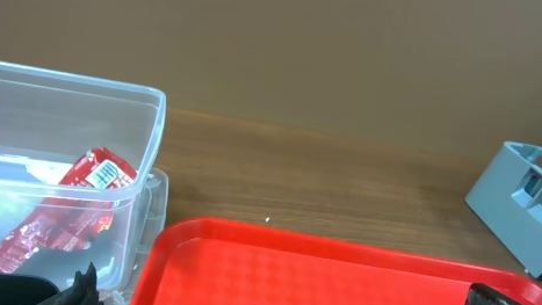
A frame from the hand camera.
Quick sanity check: the spot at pixel <13, 1> more than 30 cm out from the camera?
A) No
B) Yes
B)
Quick sanity check: the spot at pixel <98, 114> more than 80 cm out from the camera?
A) Yes
B) No
B)
Quick sanity check: the spot at pixel <404, 124> more than 90 cm out from the camera?
A) Yes
B) No
B)
Quick sanity check: the spot at pixel <120, 131> more than 30 cm out from the camera?
A) Yes
B) No
A)
